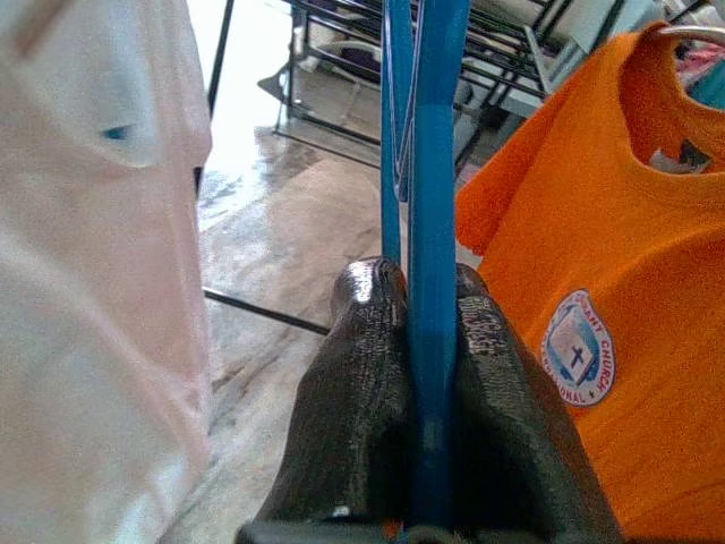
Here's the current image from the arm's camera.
Where along the depth axis is pixel (552, 313), counting from the camera? Report lengths in cm. -> 36.9
What depth would a depth sensor at the camera report for pixel (248, 516)? Report lengths in cm. -> 66.5
what is distance between pixel (453, 427) and pixel (613, 42)
Report lengths in cm. -> 37.2
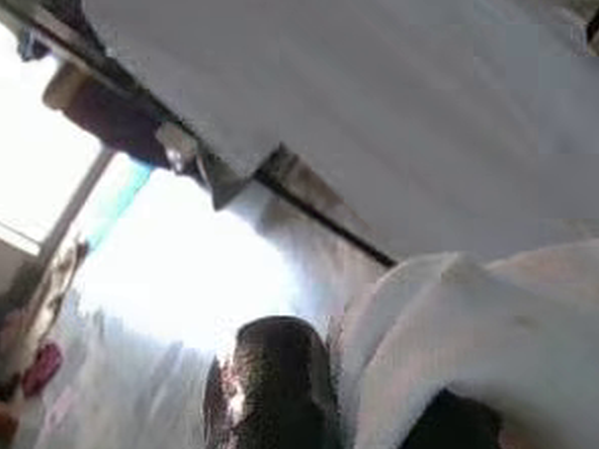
Where along the depth axis is pixel (393, 7), counting from the camera? Report lengths in cm. -> 68.1
What depth would a depth sensor at the camera report for pixel (146, 45)? Report lengths in cm. -> 85.6
what is distance between pixel (462, 437) and pixel (508, 122)
Report lengths in cm. -> 67.4
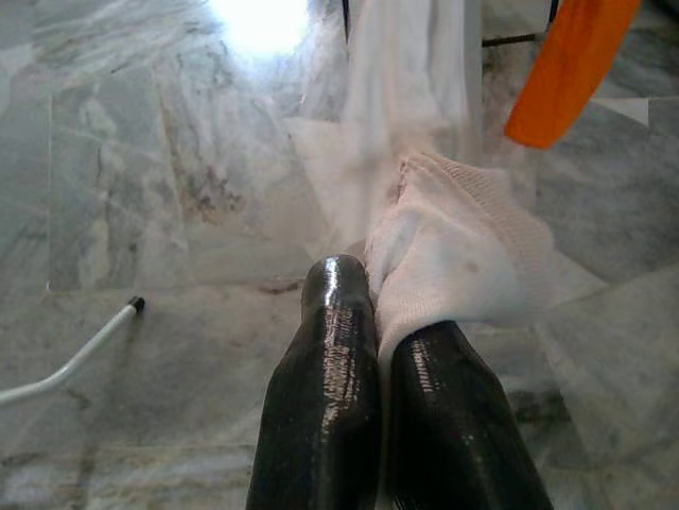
Where along the depth axis is pixel (639, 84), counting from the camera? Report lengths in cm. -> 105.6
What depth would a depth sensor at the camera report for pixel (58, 207)? Report lengths in cm. -> 98.0
what is distance between pixel (658, 101) and pixel (360, 338)
Report lengths in cm. -> 127.4
